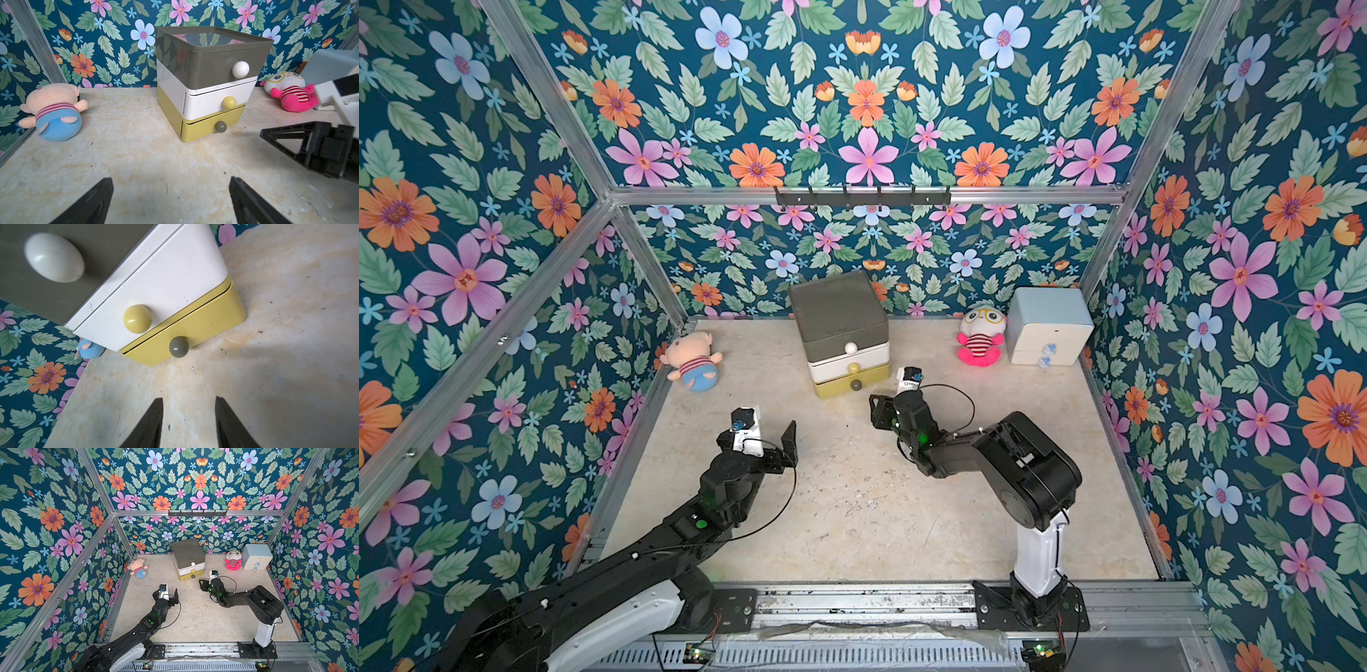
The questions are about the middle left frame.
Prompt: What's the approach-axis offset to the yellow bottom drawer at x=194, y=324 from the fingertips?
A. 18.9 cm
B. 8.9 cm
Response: B

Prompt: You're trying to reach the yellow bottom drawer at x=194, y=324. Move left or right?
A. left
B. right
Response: B

